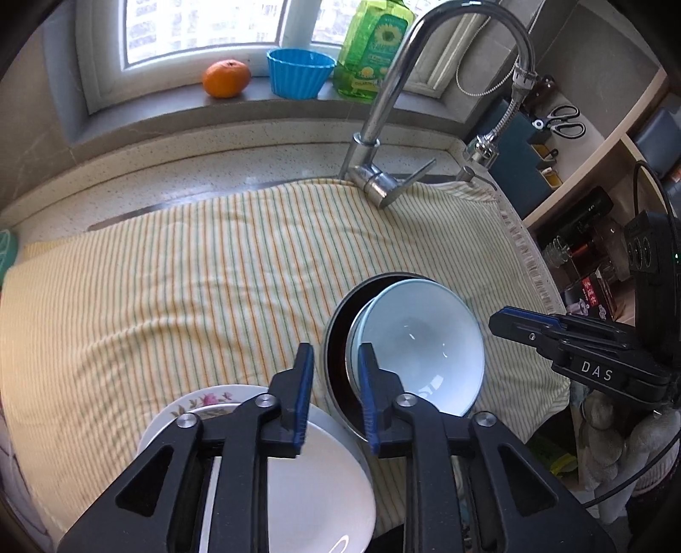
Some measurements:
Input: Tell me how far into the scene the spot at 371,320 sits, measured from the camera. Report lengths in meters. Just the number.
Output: 0.156
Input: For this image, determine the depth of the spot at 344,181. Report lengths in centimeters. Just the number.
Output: 34.2
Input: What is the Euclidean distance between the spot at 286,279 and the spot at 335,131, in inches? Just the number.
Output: 12.3
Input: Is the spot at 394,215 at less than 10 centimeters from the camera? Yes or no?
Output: No.
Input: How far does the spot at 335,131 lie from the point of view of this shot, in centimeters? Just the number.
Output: 41.4
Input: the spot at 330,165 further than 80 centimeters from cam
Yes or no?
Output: No.
